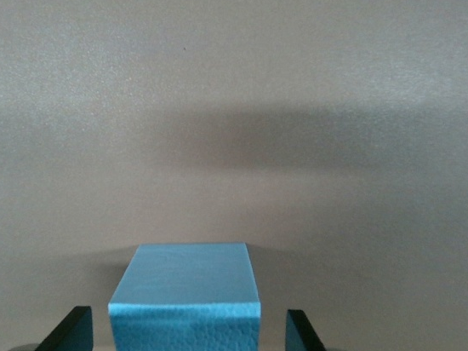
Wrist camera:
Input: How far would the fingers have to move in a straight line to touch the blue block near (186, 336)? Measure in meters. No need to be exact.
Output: About 0.04 meters from the blue block near (186, 336).
